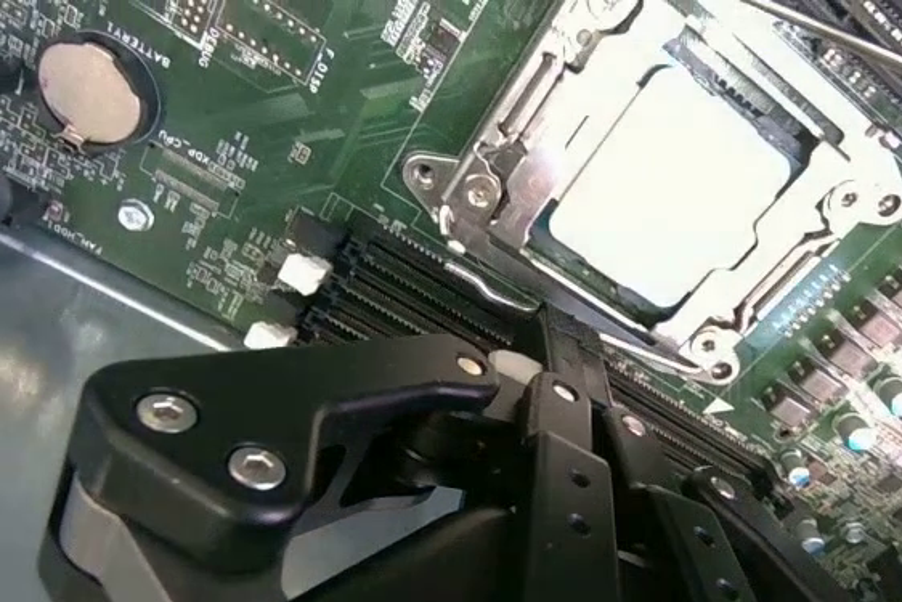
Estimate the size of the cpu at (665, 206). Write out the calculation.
Actual span ≈ 4.5 cm
Endpoints: (610, 279), (738, 111)
Span in pixels = √((738 − 610)² + (279 − 111)²) = 211 px
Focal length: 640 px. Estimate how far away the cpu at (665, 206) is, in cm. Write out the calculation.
Distance = focal length × actual span ÷ span in pixels = 640 × 4.5 ÷ 211 = 13.6 cm
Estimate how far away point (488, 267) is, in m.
0.160
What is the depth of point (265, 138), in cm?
14.3
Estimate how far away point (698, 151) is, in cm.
13.6
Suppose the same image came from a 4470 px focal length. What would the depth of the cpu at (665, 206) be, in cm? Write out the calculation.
Distance = focal length × actual span ÷ span in pixels = 4470 × 4.5 ÷ 211 = 95.3 cm
